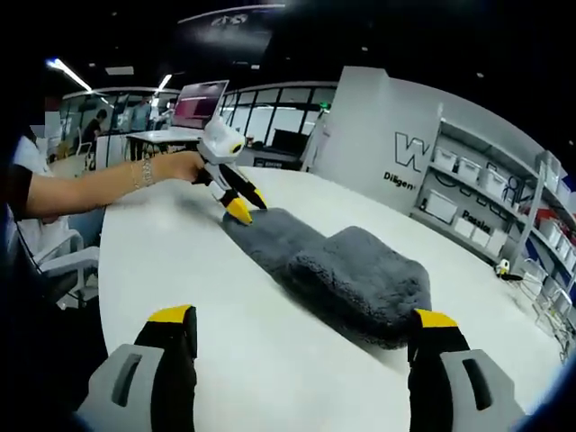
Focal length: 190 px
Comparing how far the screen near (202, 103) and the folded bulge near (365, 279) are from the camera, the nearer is the folded bulge.
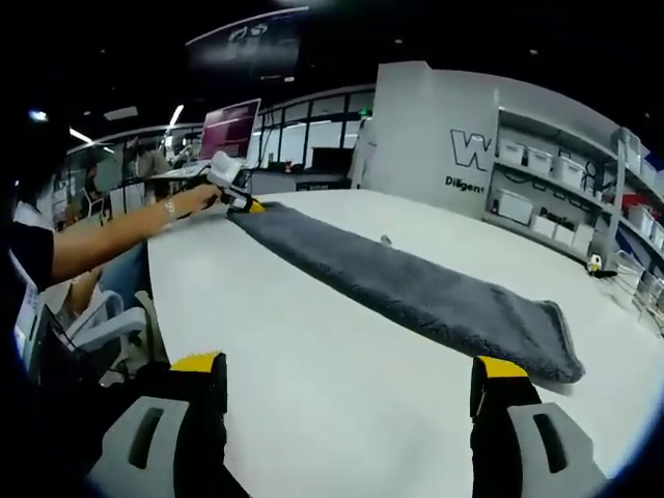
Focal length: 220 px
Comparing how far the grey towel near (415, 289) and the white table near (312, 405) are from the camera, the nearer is the white table.
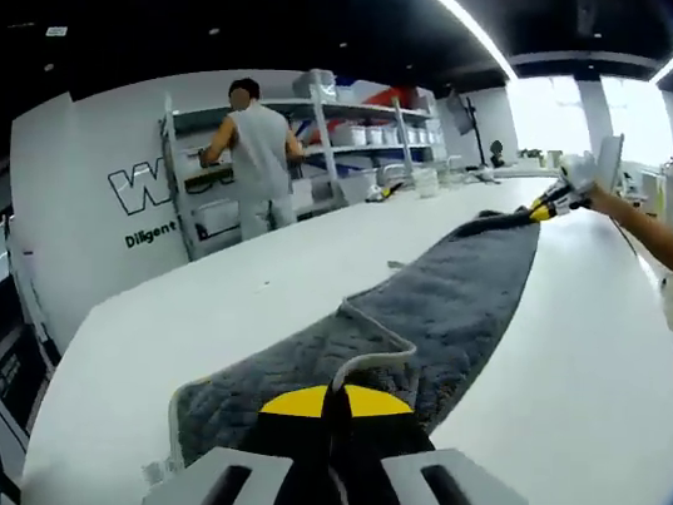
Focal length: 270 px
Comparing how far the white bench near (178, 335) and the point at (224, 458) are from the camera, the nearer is the point at (224, 458).
